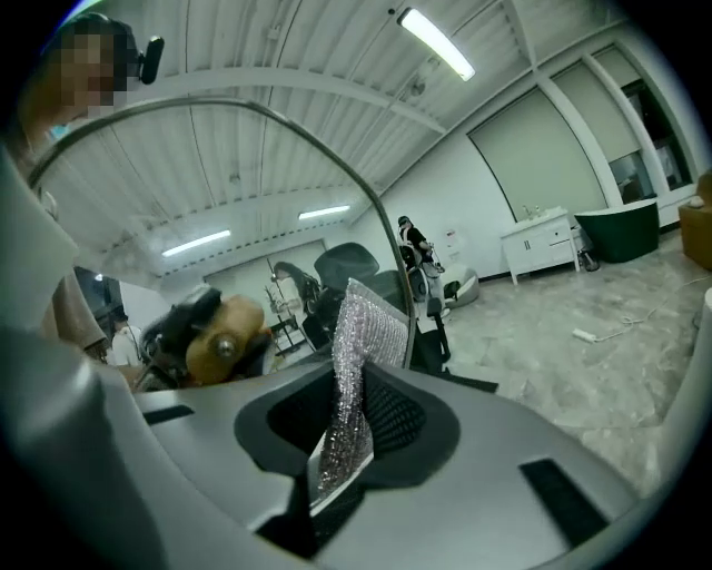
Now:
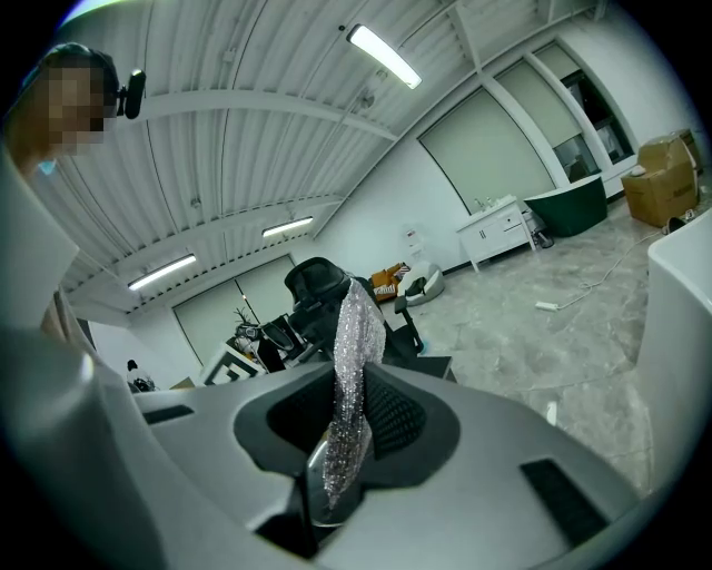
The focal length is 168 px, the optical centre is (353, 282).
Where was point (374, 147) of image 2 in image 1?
[421, 138]
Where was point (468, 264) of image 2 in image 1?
[507, 275]
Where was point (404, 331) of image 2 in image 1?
[432, 335]
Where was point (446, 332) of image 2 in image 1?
[474, 344]
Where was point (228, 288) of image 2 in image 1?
[260, 265]
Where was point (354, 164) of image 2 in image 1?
[398, 154]
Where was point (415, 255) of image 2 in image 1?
[452, 257]
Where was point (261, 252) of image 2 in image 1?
[296, 234]
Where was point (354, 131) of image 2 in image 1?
[401, 120]
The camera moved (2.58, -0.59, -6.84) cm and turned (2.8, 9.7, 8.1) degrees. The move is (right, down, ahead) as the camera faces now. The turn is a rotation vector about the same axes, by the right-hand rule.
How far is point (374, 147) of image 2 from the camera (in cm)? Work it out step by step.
In image 1: (421, 138)
Lens distortion: too large to triangulate
Depth by eye ~ 280.1 cm
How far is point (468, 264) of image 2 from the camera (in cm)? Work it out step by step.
In image 1: (507, 275)
Lens distortion: too large to triangulate
Depth by eye ~ 281.3 cm
